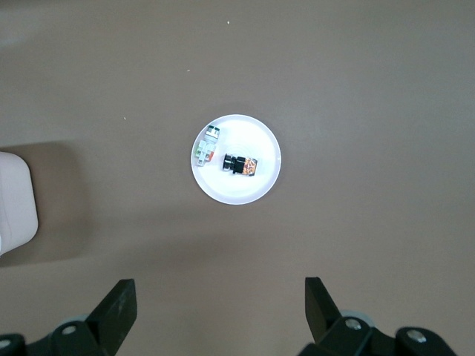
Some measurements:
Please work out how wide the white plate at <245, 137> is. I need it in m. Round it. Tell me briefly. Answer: The span of the white plate at <245, 137> from edge to edge is 0.18 metres.
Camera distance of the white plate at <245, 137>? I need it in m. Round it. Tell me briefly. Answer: In this image, the depth of the white plate at <245, 137> is roughly 0.60 metres.
